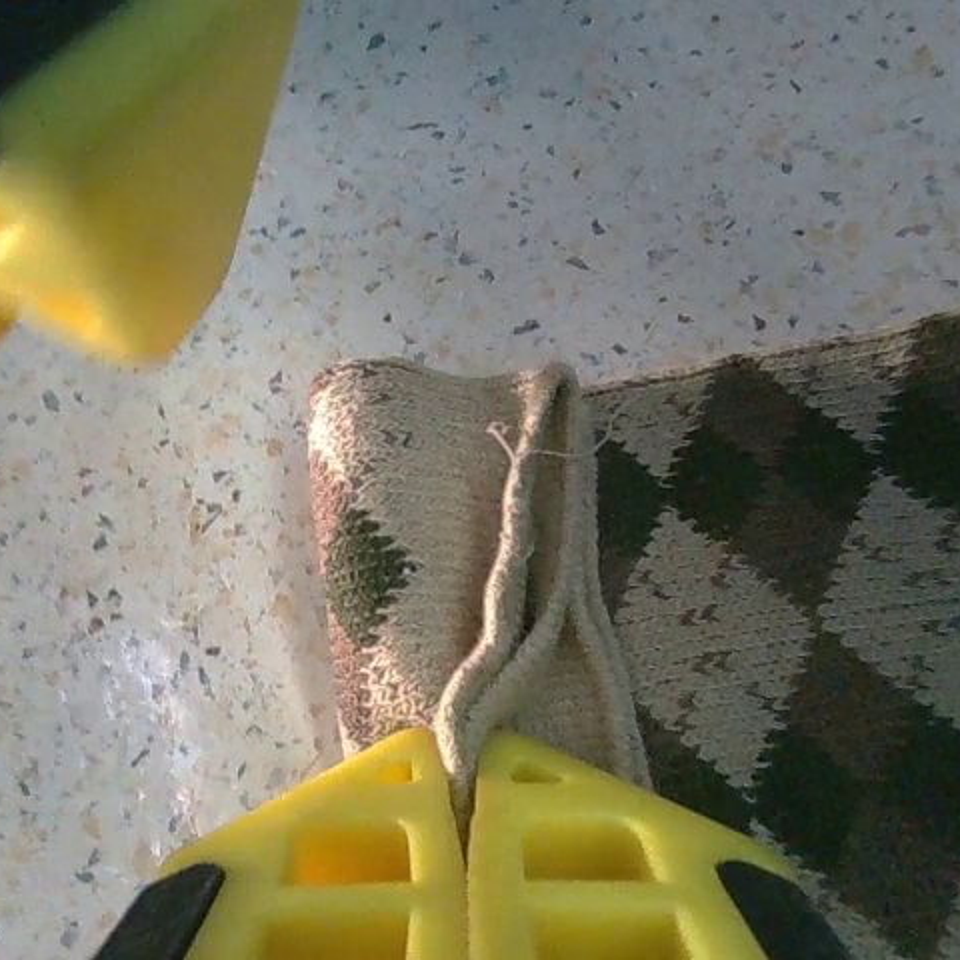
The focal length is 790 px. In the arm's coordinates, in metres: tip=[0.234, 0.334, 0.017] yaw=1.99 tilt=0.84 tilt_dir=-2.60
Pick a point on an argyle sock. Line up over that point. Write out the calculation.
Argyle sock: pixel (775, 603)
Where the gripper would land: (479, 780)
Offset right in the image: about 0.039 m
Offset up in the image: about 0.021 m
Image right, in the arm's axes = (cos(yaw), sin(yaw)) = (cos(1.99), sin(1.99)) = (-0.407, 0.913)
Image up, in the arm's axes = (-sin(yaw), cos(yaw)) = (-0.913, -0.407)
Move = offset right * image right + offset up * image up = 0.039 * (-0.407, 0.913) + 0.021 * (-0.913, -0.407) = (-0.035, 0.027) m
New position = tip + move = (0.234, 0.334) + (-0.035, 0.027) = (0.199, 0.361) m
Length of the move = sqrt((-0.035)^2 + 0.027^2) = 0.044 m
Lined up already (within 0.02 m)? 0.044 >= 0.02, so no
